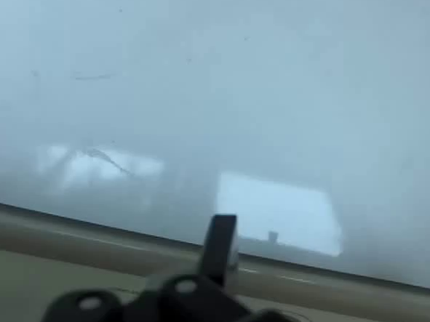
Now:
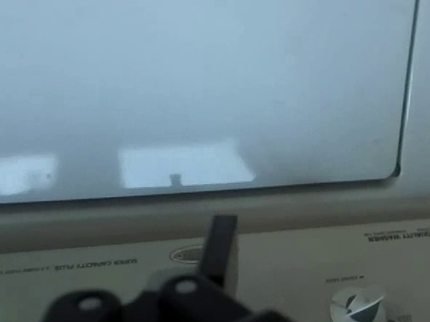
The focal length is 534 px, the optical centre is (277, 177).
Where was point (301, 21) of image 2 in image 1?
[417, 148]
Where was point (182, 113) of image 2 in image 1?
[297, 199]
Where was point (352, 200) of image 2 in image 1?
[422, 304]
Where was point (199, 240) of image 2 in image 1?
[283, 307]
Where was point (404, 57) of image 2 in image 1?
out of view
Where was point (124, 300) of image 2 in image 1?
on the gripper
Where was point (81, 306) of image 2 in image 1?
on the gripper
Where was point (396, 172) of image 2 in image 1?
out of view
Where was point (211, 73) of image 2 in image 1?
[330, 173]
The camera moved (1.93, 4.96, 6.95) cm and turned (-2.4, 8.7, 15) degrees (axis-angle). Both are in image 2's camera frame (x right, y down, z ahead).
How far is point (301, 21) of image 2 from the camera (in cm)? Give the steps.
Same point in image 1: (417, 148)
Lens distortion: small
Without the rotation = (417, 148) rotated by (2.4, -8.7, -15) degrees = (320, 103)
Disparity in y = 103 - 21 = 82 px
Pixels from centre = 103 - 177 = -74 px
Depth = (focal length × move down - pixels from centre × move ahead) / disparity = (534 × 4.96 - (-74) × 6.95) / 82 = (2648.64 - (-514.3)) / 82 = 3162.94 / 82 = 38.6 cm
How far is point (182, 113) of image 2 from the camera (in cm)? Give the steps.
Same point in image 1: (297, 199)
Lens distortion: small
Without the rotation = (297, 199) rotated by (2.4, -8.7, -15) degrees = (219, 182)
Disparity in y = 182 - 113 = 69 px
Pixels from centre = 182 - 177 = 5 px
Depth = (focal length × move down - pixels from centre × move ahead) / disparity = (534 × 4.96 - 5 × 6.95) / 69 = (2648.64 - 34.75) / 69 = 2613.89 / 69 = 37.9 cm
